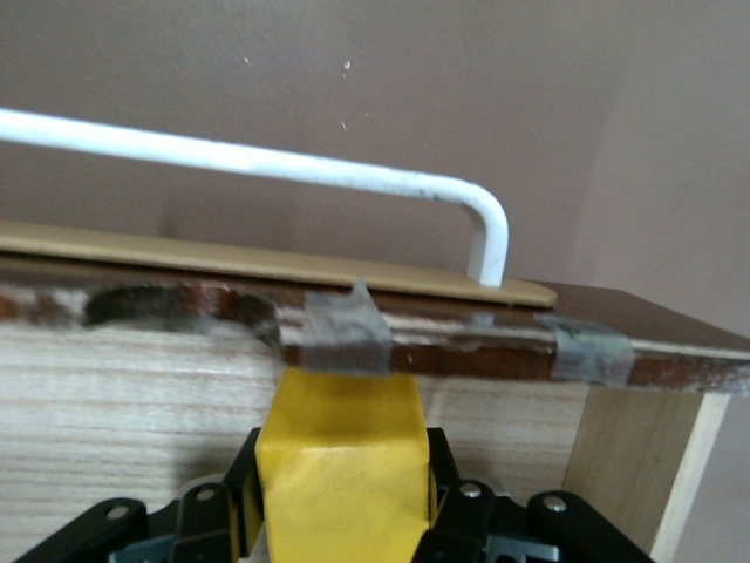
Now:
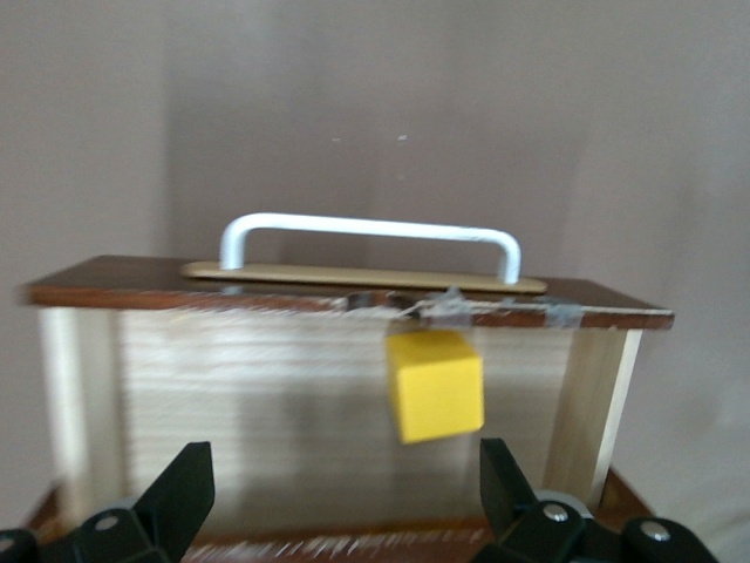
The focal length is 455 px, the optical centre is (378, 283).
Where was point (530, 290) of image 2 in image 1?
[525, 300]
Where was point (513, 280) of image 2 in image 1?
[496, 281]
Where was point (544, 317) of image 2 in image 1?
[554, 358]
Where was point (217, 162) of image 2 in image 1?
[60, 79]
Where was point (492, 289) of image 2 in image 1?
[451, 293]
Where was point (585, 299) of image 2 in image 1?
[632, 326]
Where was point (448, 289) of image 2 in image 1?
[353, 287]
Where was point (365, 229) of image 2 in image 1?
[188, 152]
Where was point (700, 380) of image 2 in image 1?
[745, 436]
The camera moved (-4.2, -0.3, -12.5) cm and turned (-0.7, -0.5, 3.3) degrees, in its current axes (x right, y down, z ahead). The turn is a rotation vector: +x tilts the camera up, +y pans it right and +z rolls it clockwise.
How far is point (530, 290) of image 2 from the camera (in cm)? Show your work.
Match in image 1: (525, 300)
Lens distortion: small
Corrected for the turn = (525, 300) rotated by (0.7, 0.5, -3.3) degrees = (530, 286)
Parallax in y = 286 - 290 = -4 px, too small to triangulate
Estimated depth ≈ 25.6 cm
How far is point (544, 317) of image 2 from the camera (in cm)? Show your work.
Match in image 1: (554, 358)
Lens distortion: small
Corrected for the turn = (554, 358) rotated by (0.7, 0.5, -3.3) degrees = (562, 342)
Parallax in y = 342 - 317 = 25 px
Pixels from centre = 342 - 283 = 59 px
Depth = (focal length * move down - pixels from centre * move ahead) / parallax = (455 * (-0.3) - 59 * (-12.5)) / 25 = (-136.5 - (-737.5)) / 25 = 601 / 25 = 24.0 cm
